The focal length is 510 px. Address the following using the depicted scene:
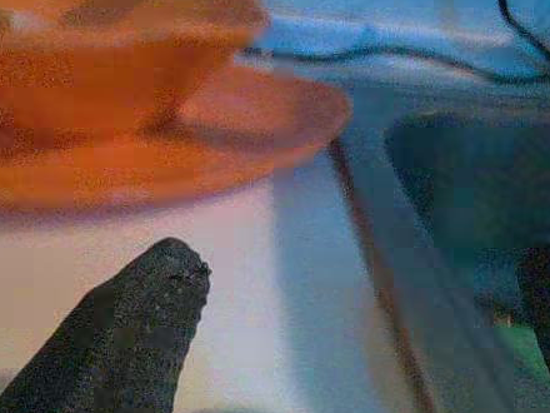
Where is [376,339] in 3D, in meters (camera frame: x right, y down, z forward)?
(0.030, 0.039, 0.144)

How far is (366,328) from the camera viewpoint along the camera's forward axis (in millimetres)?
148

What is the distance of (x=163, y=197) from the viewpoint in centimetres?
18.5

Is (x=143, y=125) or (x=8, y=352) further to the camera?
(x=143, y=125)

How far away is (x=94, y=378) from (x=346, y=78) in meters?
0.353

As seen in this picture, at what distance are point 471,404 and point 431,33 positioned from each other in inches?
15.14

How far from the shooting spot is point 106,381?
0.065 meters

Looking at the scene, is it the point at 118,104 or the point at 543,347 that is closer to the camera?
the point at 543,347

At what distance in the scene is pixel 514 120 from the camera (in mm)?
369

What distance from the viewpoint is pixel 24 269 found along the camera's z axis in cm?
15.9

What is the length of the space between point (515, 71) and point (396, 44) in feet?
0.365

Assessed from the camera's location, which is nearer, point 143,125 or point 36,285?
point 36,285

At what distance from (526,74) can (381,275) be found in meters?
0.357

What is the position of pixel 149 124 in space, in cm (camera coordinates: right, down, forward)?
(-6.0, -3.9, 24.9)

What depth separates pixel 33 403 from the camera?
0.059 m

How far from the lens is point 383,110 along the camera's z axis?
1.090 feet

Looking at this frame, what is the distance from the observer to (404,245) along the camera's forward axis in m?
0.190
